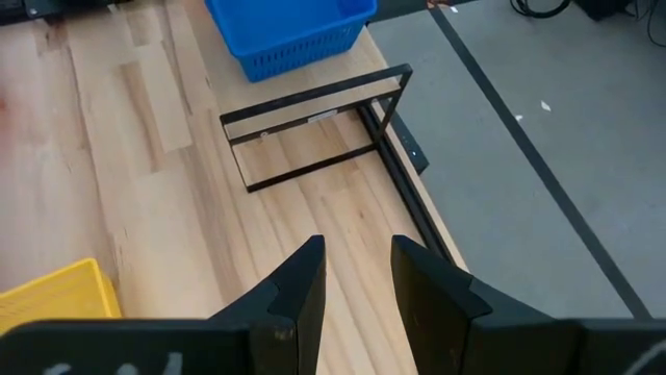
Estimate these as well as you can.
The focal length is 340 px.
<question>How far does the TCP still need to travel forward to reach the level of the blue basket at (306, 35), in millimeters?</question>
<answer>260 mm ahead.</answer>
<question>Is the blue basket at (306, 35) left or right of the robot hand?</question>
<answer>Hmm, left.</answer>
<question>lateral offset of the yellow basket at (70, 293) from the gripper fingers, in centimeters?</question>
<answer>Should be 31.8 cm left.</answer>
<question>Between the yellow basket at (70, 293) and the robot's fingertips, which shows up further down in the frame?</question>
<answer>The yellow basket at (70, 293) is further down in the frame.</answer>
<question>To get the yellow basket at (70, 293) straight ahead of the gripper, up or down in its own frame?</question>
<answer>It's down.</answer>
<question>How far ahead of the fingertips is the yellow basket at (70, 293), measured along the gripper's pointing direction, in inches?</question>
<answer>9.1 in more.</answer>
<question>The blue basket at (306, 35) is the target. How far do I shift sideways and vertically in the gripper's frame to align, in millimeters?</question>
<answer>Move 33 mm left and 80 mm up.</answer>
